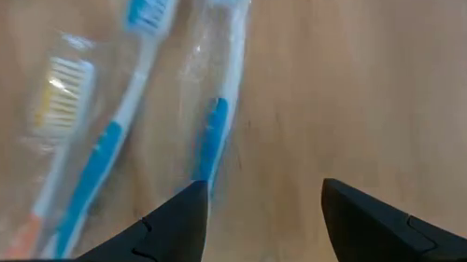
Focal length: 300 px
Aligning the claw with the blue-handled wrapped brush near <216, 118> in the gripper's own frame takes 20 mm to the left and 24 mm up.
